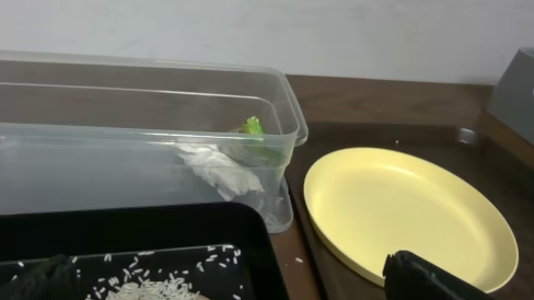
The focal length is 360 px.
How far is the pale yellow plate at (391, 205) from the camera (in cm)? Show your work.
Actual size ≈ 17.4 cm
Edges: (310, 212), (507, 224)
Size in pixels = √((507 - 310)² + (224 - 212)²) = 197 px
Depth = focal length · actual size / size in pixels = 360 · 17.4 / 197 = 31.8 cm
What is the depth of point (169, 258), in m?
0.277
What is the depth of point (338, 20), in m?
0.562
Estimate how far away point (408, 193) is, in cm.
36.7
